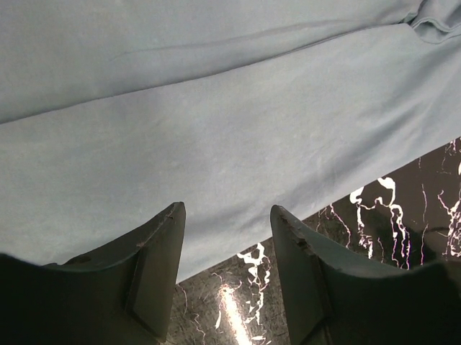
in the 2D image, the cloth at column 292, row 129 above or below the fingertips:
above
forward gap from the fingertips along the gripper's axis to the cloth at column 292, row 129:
0.100 m
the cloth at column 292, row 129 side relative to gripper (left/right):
right
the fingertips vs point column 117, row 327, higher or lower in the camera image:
higher
